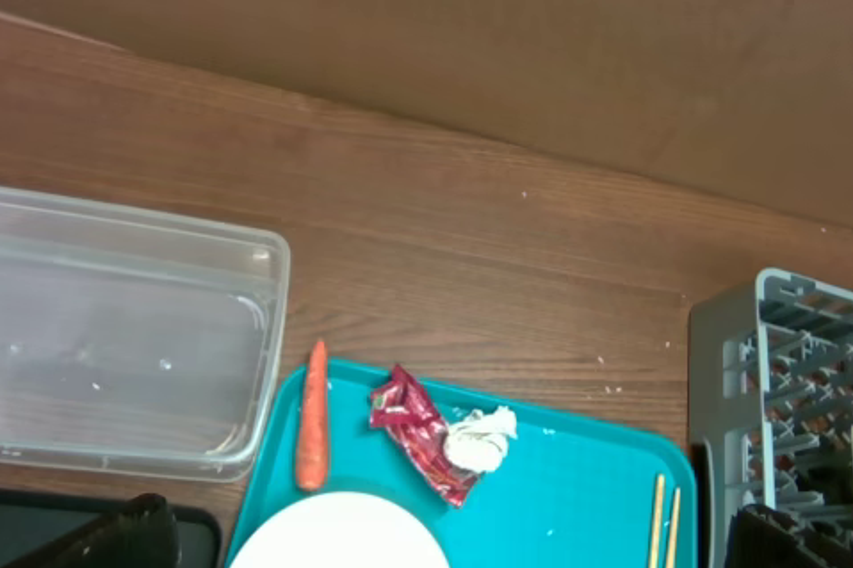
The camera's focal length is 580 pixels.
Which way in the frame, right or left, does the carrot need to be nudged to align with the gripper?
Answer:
right
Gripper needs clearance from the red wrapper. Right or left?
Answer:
right
